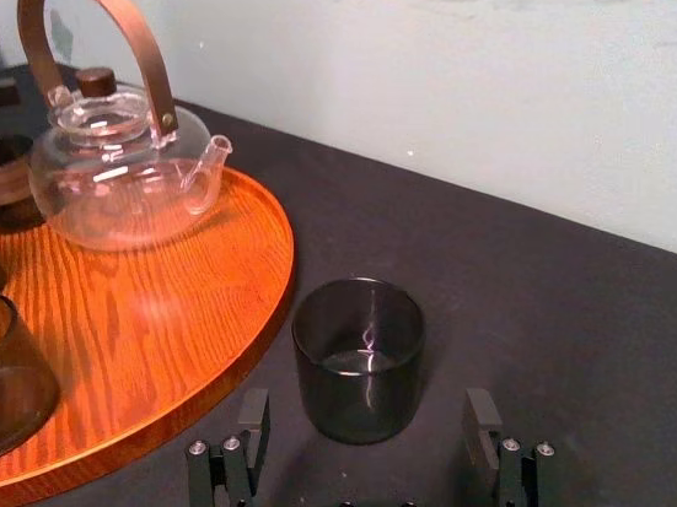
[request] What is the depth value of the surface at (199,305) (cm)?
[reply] The depth is 32.9cm.
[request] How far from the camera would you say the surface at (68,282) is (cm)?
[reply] The depth is 35.4cm.
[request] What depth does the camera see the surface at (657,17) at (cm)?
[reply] Estimated at 31.0cm.
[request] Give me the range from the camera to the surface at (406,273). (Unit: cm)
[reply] Its depth is about 35.4cm.
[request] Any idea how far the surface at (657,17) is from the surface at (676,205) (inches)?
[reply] About 5.4in, straight-line.
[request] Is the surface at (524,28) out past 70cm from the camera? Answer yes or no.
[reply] no
